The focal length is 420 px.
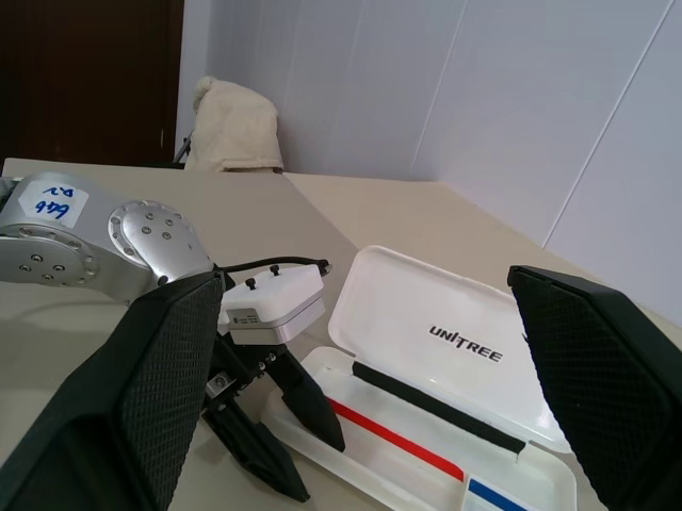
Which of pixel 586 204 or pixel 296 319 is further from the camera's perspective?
pixel 586 204

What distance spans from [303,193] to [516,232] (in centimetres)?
42.9

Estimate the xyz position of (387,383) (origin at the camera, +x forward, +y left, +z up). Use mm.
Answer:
(341, -42, -104)

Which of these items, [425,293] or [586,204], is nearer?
[425,293]

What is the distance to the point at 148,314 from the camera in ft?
0.235

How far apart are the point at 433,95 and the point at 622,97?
0.409 meters

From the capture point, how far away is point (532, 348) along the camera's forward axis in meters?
0.093

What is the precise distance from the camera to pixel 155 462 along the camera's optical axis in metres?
0.065

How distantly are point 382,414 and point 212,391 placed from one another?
0.140 metres

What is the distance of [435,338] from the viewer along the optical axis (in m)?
0.340

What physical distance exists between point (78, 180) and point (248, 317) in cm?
13.7

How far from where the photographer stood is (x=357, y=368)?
35.2 centimetres

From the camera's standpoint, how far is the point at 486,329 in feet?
1.084

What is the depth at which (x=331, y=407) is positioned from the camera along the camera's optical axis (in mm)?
297

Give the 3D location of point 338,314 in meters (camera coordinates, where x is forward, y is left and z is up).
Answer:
(0.355, -0.003, -0.050)

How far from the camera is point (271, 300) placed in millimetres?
228

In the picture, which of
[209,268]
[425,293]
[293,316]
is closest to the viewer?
[293,316]

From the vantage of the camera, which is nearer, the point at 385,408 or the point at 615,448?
the point at 615,448

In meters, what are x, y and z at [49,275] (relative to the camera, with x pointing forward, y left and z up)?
(0.248, 0.169, -0.012)

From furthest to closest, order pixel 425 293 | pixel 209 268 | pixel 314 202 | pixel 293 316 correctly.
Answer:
pixel 314 202
pixel 425 293
pixel 209 268
pixel 293 316

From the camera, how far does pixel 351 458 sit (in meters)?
0.282

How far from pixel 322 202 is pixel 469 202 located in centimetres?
37.5
